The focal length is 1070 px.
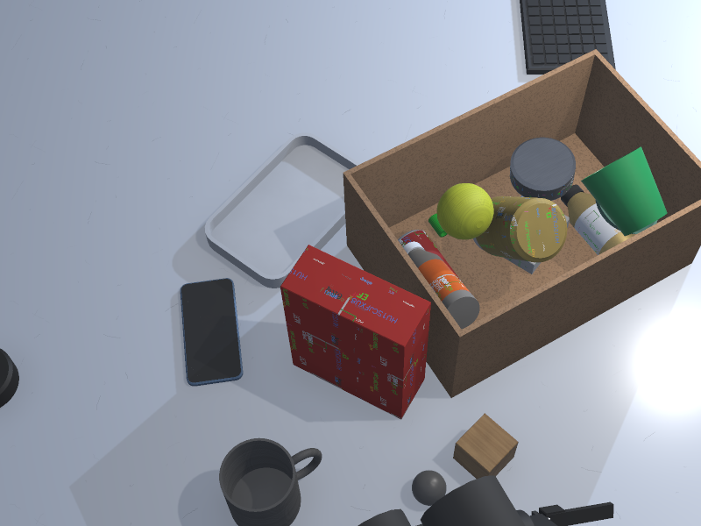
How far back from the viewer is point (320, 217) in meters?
1.470

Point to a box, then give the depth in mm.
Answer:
(356, 330), 1176 mm

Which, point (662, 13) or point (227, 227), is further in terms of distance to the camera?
point (662, 13)

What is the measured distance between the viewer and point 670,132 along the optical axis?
1322 millimetres

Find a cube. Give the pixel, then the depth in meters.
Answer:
(485, 448), 1.244 meters

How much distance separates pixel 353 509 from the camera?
1.264m

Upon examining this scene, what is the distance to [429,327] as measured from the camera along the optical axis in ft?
4.181

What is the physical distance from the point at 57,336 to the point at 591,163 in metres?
0.766

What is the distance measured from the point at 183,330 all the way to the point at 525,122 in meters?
0.529

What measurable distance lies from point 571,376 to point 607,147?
334mm

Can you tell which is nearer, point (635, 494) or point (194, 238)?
point (635, 494)

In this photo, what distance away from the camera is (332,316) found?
3.866ft

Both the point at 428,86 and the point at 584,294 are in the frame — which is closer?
the point at 584,294

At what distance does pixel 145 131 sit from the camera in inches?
61.28

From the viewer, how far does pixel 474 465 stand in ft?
4.102

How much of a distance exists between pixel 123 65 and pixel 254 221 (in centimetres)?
35.6

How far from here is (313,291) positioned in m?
1.181

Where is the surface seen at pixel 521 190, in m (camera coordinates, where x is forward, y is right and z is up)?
(1.410, 0.226, 0.095)

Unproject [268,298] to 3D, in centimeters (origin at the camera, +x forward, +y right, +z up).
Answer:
(141.1, -10.8, -4.7)
